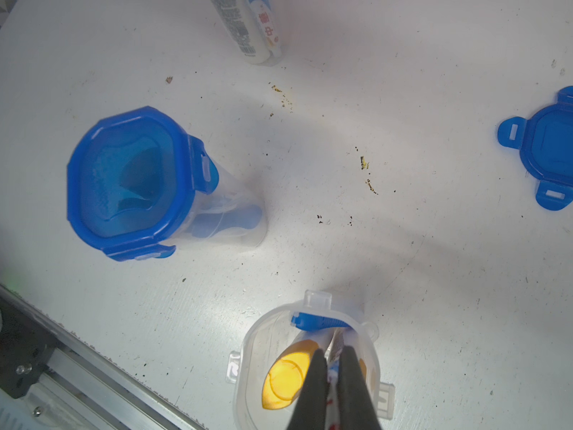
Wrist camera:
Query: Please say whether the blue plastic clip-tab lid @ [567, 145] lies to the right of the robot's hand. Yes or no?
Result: Yes
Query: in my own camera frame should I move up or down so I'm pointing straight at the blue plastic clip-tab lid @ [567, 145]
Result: Up
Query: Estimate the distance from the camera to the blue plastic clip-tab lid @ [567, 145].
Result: ~25.2 cm
